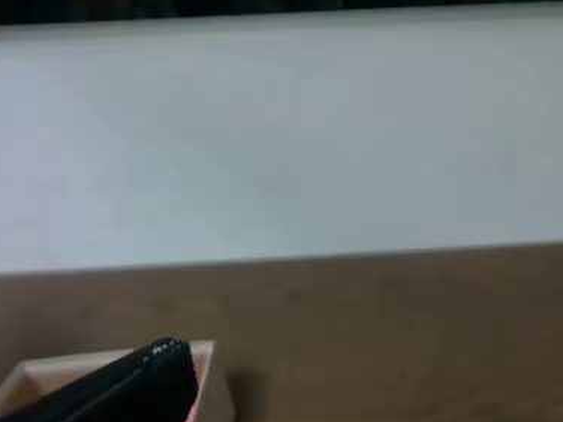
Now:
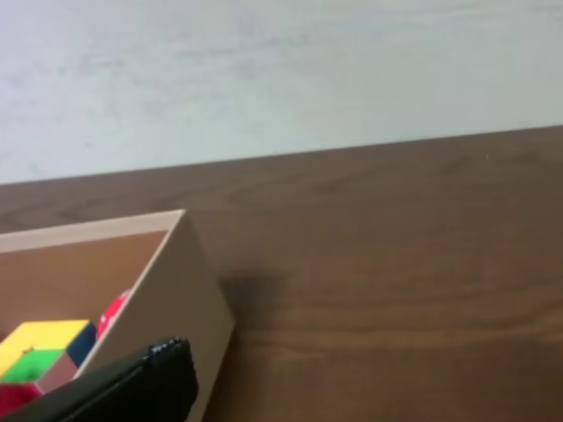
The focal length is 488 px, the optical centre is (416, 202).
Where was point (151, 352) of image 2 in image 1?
on the gripper
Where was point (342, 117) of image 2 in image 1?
[307, 234]
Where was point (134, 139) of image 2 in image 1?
[135, 244]
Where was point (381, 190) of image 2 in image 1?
[336, 300]
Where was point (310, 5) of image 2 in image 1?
[289, 158]
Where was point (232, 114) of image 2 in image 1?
[220, 229]
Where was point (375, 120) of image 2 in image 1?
[332, 237]
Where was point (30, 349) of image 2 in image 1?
out of view
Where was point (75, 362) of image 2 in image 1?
out of view
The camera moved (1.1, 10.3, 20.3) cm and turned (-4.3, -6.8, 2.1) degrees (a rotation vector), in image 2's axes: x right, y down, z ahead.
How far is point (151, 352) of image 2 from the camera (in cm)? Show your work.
Same point in image 1: it moves with the camera, so can't triangulate
Depth by eye: about 8.7 cm
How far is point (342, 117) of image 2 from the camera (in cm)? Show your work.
Same point in image 1: (307, 234)
Lens distortion: small
Corrected for the turn = (307, 234) rotated by (4.3, 6.8, -2.1) degrees = (367, 200)
Shift in y = 200 - 117 = 83 px
Pixels from centre = 200 - 202 = -2 px
Depth = (focal length * move down - pixels from centre * move ahead) / shift = (488 * 10.3 - (-2) * 20.3) / 83 = (5026.4 - (-40.6)) / 83 = 5067 / 83 = 61.0 cm
